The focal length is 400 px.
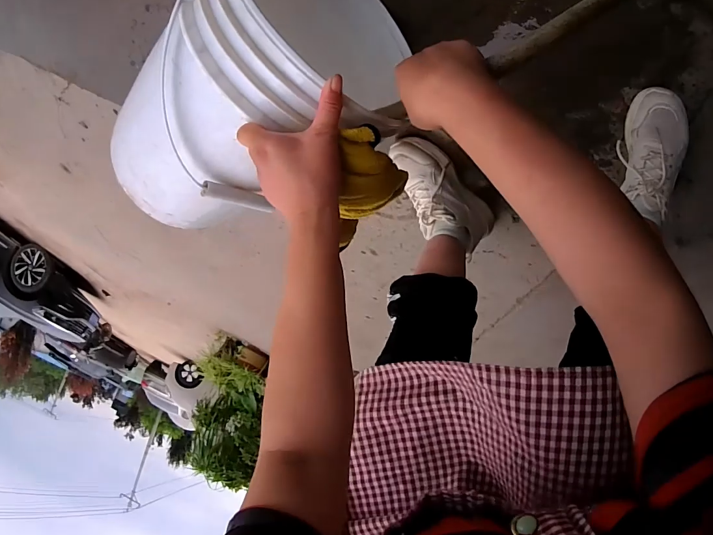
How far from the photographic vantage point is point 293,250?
307 mm

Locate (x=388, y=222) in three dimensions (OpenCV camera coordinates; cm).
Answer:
(7.3, -10.5, 92.2)

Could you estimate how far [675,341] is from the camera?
16.6cm

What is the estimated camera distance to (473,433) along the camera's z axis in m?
0.384

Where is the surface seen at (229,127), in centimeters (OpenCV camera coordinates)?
(-13.6, -14.8, 39.4)

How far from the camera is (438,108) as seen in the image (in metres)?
0.249

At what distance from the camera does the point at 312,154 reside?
12.15 inches

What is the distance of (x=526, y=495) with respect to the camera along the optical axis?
0.312 metres

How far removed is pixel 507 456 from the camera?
0.339m

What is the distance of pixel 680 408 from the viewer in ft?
0.500

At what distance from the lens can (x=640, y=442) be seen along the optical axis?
0.171 m

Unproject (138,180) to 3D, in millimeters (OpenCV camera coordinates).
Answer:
(-291, -113, 467)
